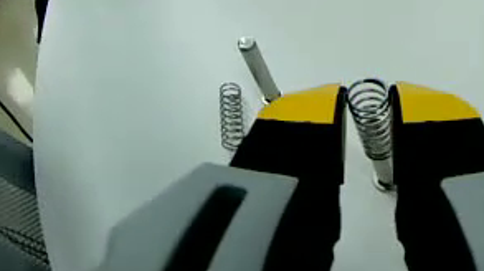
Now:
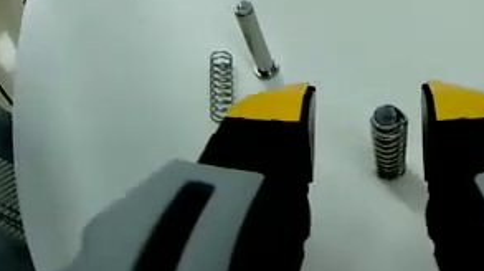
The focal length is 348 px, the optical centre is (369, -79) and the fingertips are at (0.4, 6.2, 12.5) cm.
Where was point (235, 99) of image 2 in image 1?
[244, 128]
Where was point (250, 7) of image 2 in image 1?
[253, 42]
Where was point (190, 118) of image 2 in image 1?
[203, 147]
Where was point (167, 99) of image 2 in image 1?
[180, 131]
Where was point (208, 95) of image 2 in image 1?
[219, 124]
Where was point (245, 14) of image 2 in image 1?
[248, 48]
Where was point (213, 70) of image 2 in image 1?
[223, 101]
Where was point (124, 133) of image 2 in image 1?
[141, 164]
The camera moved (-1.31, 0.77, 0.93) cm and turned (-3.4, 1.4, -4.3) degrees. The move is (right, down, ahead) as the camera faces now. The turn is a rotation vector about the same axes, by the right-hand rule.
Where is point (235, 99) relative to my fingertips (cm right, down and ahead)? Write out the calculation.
Same point in image 1: (244, 128)
Lens distortion: too large to triangulate
Depth by eye: about 18.9 cm
Right of the camera: about -8.6 cm
Down from the camera: about 11.3 cm
From the fingertips = (right, down, depth) - fingertips = (-8.6, 11.3, 18.9) - (0.4, 6.2, 12.5) = (-9.0, 5.1, 6.4) cm
Is that point where the fingertips would close? no
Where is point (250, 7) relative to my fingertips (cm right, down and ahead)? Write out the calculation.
Same point in image 1: (253, 42)
Lens distortion: too large to triangulate
Depth by eye: about 18.5 cm
Right of the camera: about -6.8 cm
Down from the camera: about 4.8 cm
From the fingertips = (right, down, depth) - fingertips = (-6.8, 4.8, 18.5) - (0.4, 6.2, 12.5) = (-7.2, -1.4, 6.0) cm
Is that point where the fingertips would close? no
